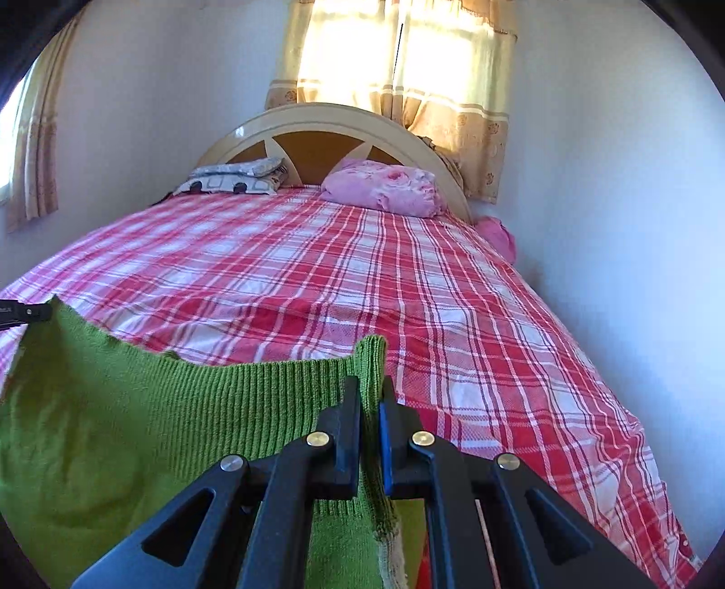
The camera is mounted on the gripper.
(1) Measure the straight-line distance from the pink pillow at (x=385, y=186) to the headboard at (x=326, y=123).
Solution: My estimate is 63.6 cm.
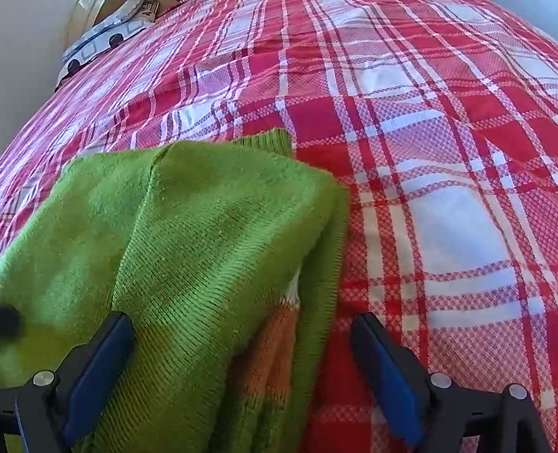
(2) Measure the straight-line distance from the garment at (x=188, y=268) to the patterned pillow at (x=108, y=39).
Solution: My estimate is 151.2 cm.
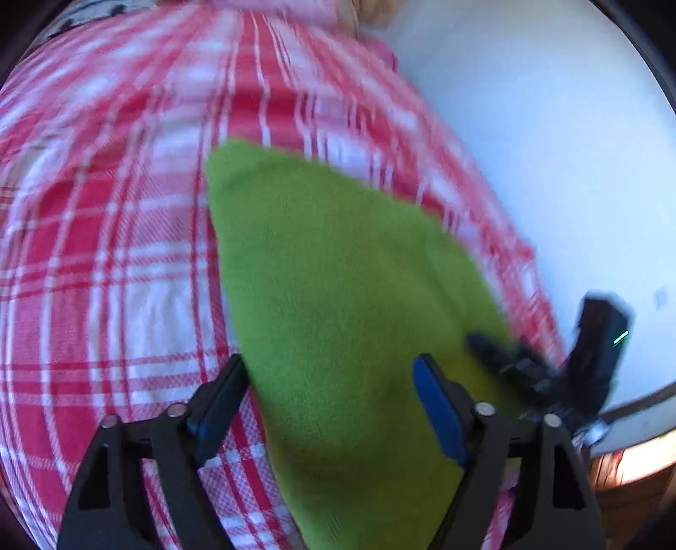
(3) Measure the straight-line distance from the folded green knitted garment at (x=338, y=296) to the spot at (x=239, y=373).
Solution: My estimate is 5.8 cm.
